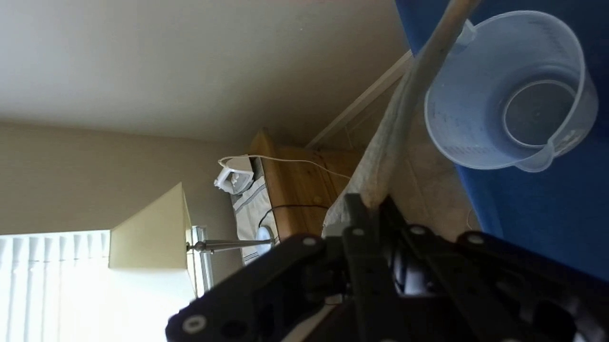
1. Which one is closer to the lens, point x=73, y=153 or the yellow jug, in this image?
yellow jug not found
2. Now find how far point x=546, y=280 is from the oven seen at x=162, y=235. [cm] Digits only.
no oven in this image
3. For this image, determine the depth of point x=431, y=293. [cm] Digits only.
10.0
